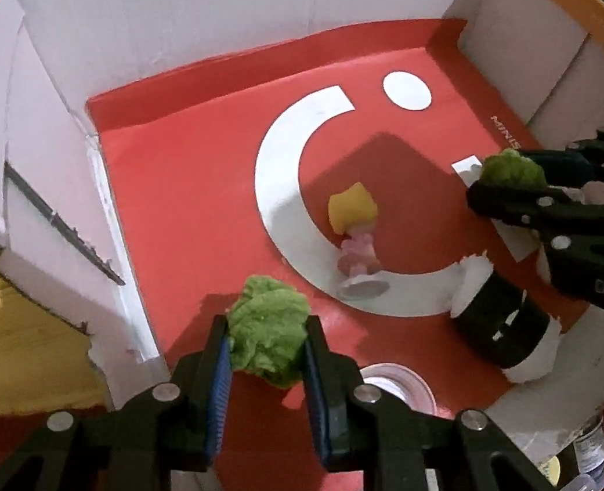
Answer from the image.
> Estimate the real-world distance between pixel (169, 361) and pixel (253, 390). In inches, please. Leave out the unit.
1.4
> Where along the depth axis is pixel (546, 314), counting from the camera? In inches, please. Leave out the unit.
5.1
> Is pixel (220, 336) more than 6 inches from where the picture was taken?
no
